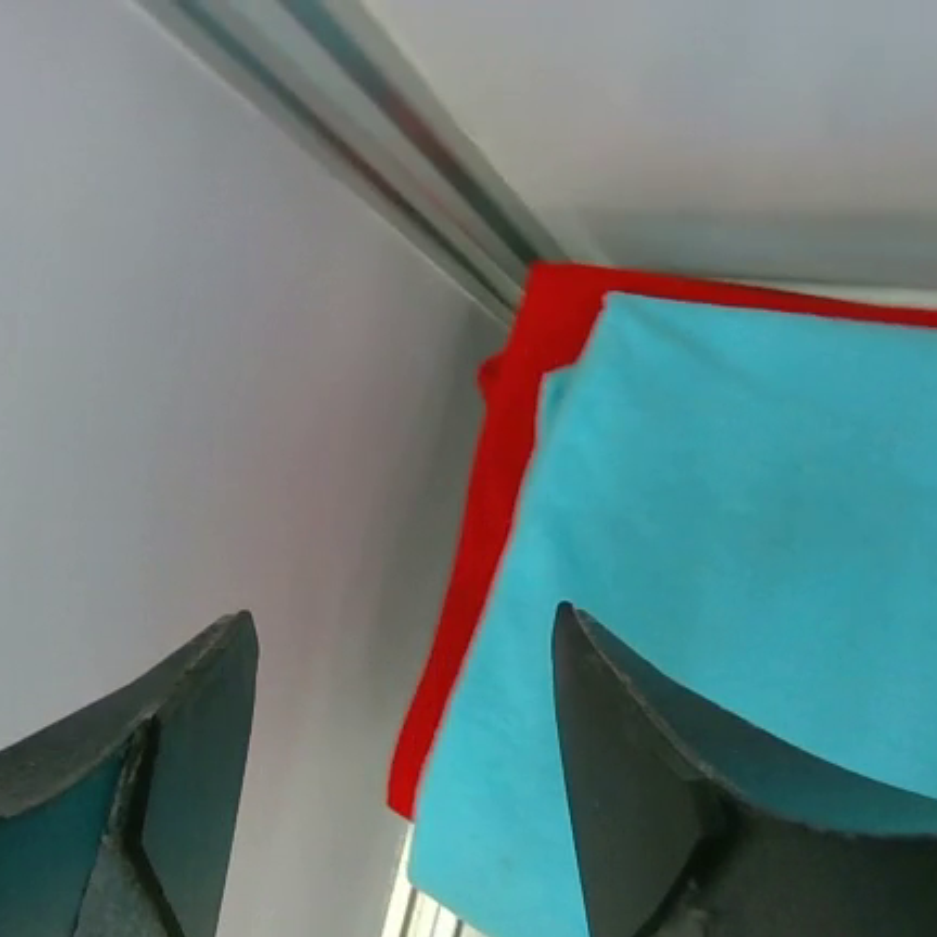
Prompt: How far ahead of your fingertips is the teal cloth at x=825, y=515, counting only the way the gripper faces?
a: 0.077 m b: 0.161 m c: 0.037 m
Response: a: 0.077 m

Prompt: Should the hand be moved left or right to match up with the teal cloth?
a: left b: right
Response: b: right

